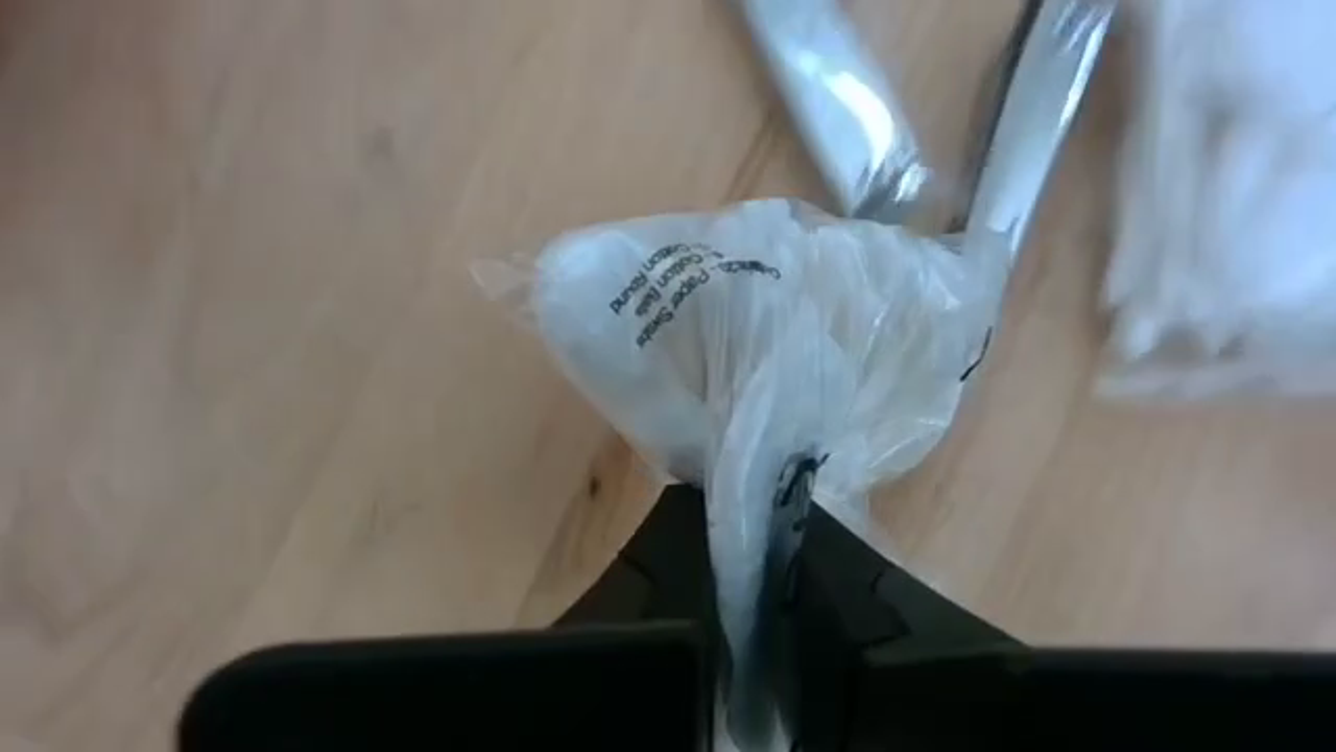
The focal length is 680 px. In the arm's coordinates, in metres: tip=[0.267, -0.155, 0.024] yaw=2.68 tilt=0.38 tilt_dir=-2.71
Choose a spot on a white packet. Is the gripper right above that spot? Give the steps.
White packet: pixel (762, 331)
Going straight down, the gripper lands at: (690, 469)
Error right in the picture: about -0.001 m
Error up in the picture: about 0.027 m
Picture right, in the arm's axes = (cos(yaw), sin(yaw)) = (cos(2.68), sin(2.68)) = (-0.895, 0.445)
Picture up, in the arm's axes = (-sin(yaw), cos(yaw)) = (-0.445, -0.895)
Move = error right * picture right + error up * picture up = -0.001 * (-0.895, 0.445) + 0.027 * (-0.445, -0.895) = (-0.011, -0.025) m
Goal = tip + move = (0.267, -0.155) + (-0.011, -0.025) = (0.256, -0.180) m
Length of the move = sqrt((-0.011)^2 + (-0.025)^2) = 0.027 m
Lined up (within 0.02 m)? 0.027 >= 0.02, so no
